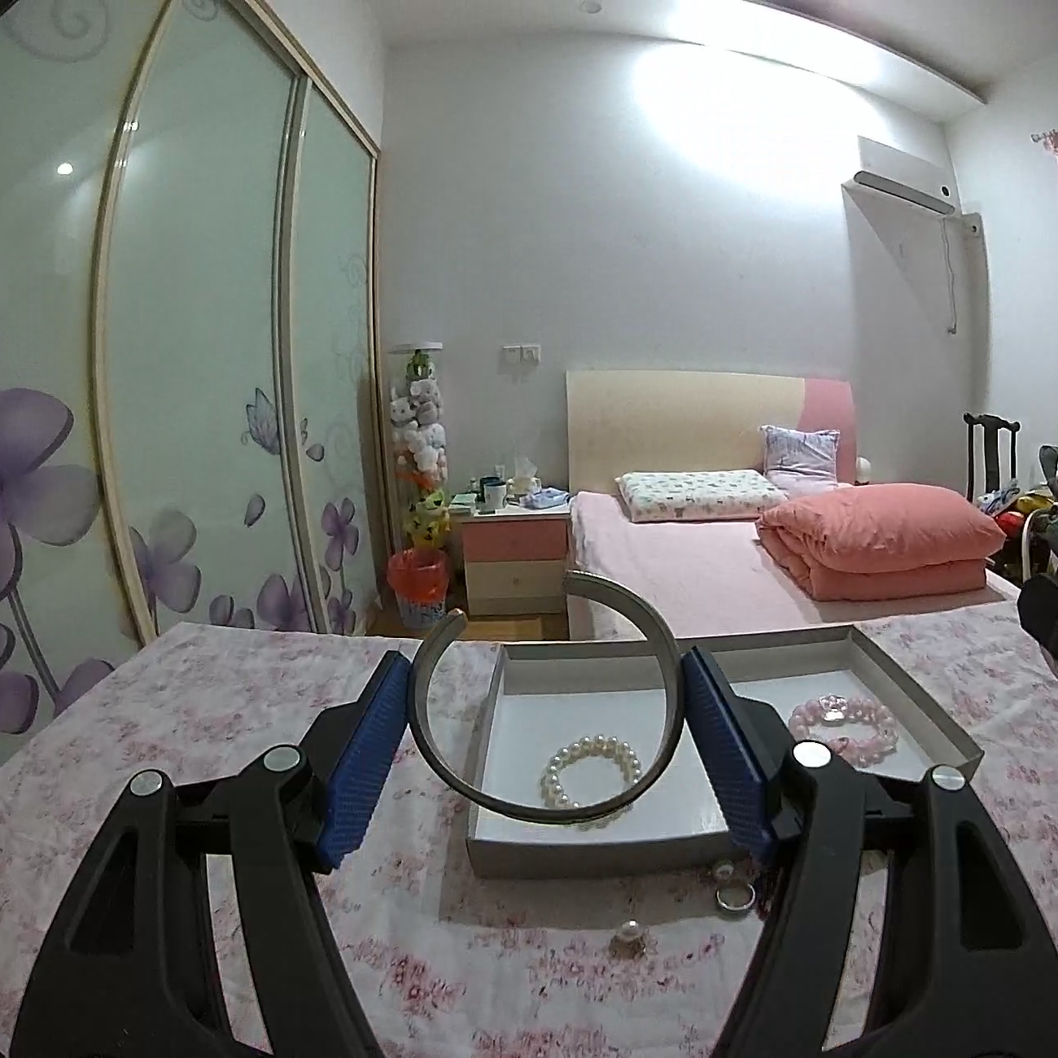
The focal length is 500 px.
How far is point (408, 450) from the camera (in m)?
2.128
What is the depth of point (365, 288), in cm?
200.8
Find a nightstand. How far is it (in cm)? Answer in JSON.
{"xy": [514, 553], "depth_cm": 208.3}
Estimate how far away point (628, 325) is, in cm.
217.2
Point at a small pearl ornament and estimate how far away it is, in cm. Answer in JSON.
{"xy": [831, 710], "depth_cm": 32.2}
